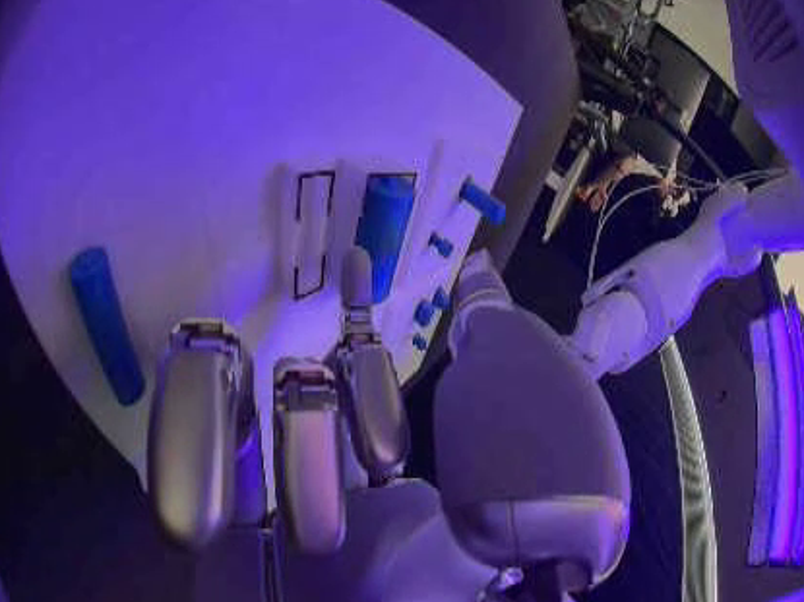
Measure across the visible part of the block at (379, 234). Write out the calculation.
Physical span ≈ 2.6 cm
Edge pixels: (357, 230), (404, 240)
Span in pixels = √((404 - 357)² + (240 - 230)²) = 48 px
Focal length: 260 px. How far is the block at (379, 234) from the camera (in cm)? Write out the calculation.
Distance = focal length · physical span / span in pixels = 260 · 2.6 / 48 = 14.1 cm
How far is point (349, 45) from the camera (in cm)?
8.6
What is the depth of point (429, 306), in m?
0.29
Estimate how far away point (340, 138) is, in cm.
11.1
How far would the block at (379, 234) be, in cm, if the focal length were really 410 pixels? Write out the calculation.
Distance = focal length · physical span / span in pixels = 410 · 2.6 / 48 = 22.2 cm
